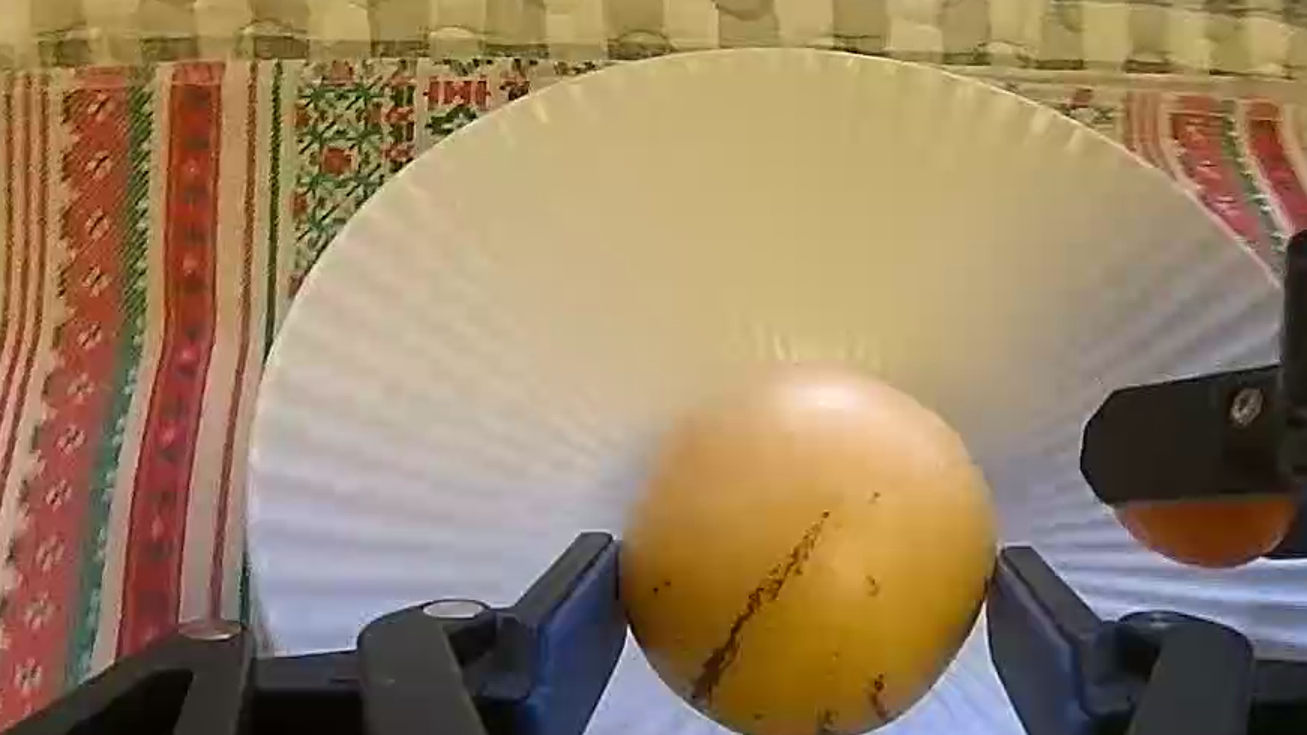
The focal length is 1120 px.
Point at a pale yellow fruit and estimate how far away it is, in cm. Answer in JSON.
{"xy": [809, 542], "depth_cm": 12.9}
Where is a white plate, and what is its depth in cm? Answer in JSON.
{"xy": [633, 237], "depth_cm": 24.0}
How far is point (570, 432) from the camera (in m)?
0.217
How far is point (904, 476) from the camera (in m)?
0.135
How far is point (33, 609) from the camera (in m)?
0.186
